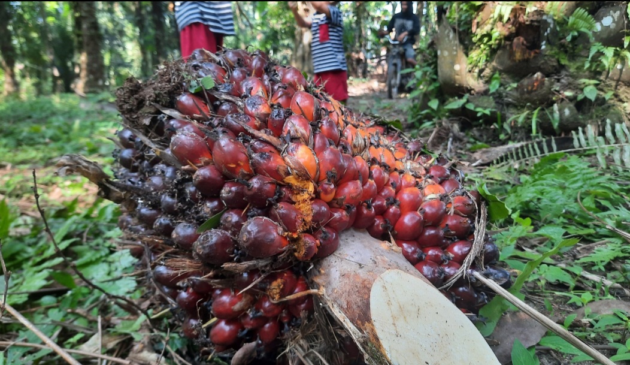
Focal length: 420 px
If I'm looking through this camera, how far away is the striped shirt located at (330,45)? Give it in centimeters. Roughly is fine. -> 360 centimeters
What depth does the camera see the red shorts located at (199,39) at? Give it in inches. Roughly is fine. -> 106 inches
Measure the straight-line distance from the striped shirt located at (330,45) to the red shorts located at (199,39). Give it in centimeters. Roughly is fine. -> 130 centimeters
